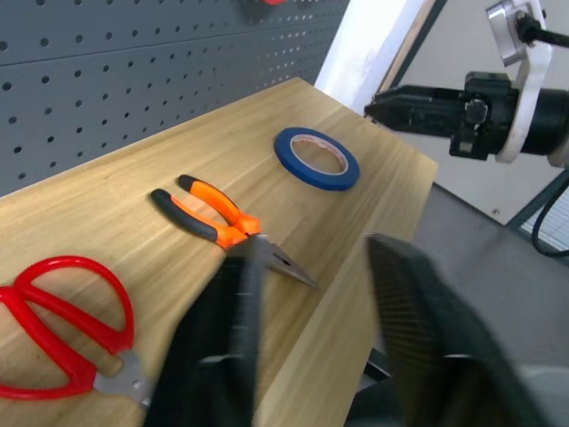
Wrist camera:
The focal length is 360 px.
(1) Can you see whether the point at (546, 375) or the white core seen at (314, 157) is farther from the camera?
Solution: the white core seen at (314, 157)
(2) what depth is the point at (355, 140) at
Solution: approx. 55.1 centimeters
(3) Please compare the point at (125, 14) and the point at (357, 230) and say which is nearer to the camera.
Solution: the point at (125, 14)
